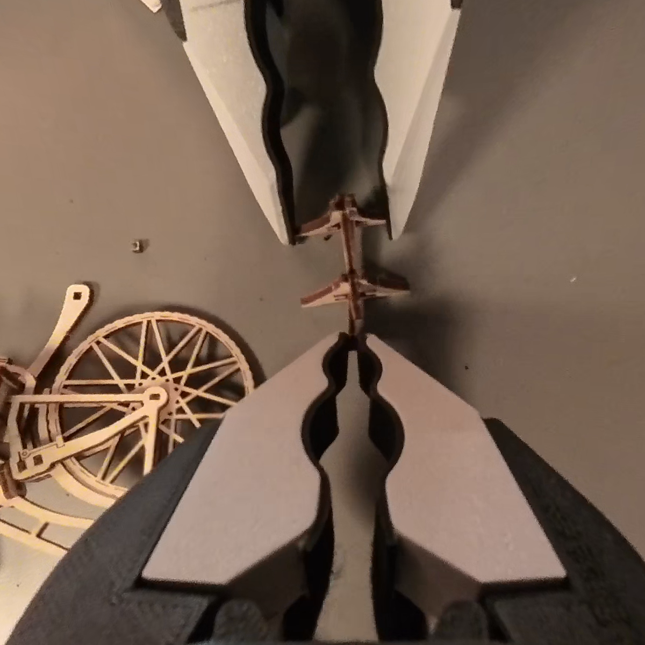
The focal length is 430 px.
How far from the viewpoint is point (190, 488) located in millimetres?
77

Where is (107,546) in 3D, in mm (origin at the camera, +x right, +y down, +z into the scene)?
(-34, 36, 67)

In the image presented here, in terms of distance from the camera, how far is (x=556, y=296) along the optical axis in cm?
15.4

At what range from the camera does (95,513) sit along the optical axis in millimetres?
154

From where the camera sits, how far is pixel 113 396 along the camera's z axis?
0.483ft

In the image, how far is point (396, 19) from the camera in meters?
0.129

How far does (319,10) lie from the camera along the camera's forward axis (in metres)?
0.202

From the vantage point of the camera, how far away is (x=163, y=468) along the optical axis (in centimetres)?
8.2

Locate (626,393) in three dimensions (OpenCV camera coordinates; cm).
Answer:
(10.6, 2.6, 14.1)

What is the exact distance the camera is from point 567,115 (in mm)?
174

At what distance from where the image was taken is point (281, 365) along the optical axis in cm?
16.1

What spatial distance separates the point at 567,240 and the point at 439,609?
0.143 m

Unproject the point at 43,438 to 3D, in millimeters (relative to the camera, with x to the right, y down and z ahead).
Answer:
(-89, 40, 143)

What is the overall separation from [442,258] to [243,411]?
10.1cm

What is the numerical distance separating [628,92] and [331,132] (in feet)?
0.379
